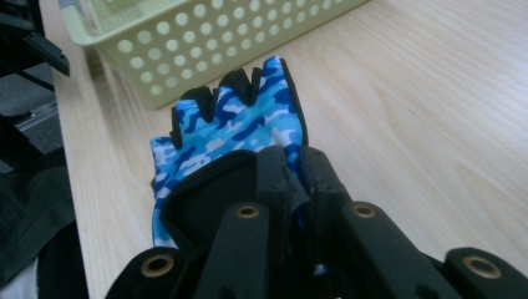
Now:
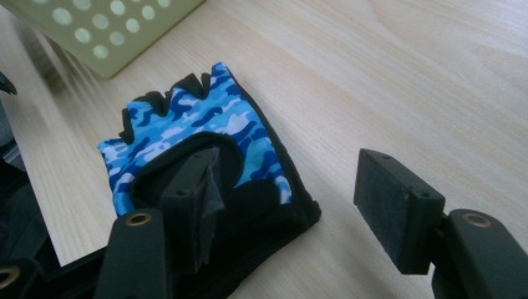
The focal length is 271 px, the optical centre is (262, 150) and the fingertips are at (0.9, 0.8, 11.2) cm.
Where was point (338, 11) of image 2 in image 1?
[357, 103]
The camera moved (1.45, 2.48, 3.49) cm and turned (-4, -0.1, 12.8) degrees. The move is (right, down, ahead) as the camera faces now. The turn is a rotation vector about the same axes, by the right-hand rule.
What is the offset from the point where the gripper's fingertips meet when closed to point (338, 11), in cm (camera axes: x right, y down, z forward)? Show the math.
Same point in image 1: (357, 103)
Lens distortion: small
Without the rotation = (357, 103) rotated by (4, 0.1, -12.8) degrees = (344, 63)
Disparity in y = 63 − 11 = 52 px
Pixels from centre = 63 − 150 = -87 px
Depth = (focal length × move down − pixels from centre × move ahead) ÷ disparity = (271 × 2.48 − (-87) × 3.49) ÷ 52 = (672.08 − (-303.63)) ÷ 52 = 975.71 ÷ 52 = 18.8 cm
Right of the camera = (x − centre x) × depth ÷ focal length = (338 − 262) × 18.8 ÷ 271 = 5.3 cm
Down from the camera = (y − centre y) × depth ÷ focal length = (11 − 150) × 18.8 ÷ 271 = -9.6 cm
Offset = (right, down, depth) − fingertips = (5.3, -9.6, 18.8) − (0.9, 0.8, 11.2) = (4.4, -10.4, 7.6) cm
Between the fingers? no
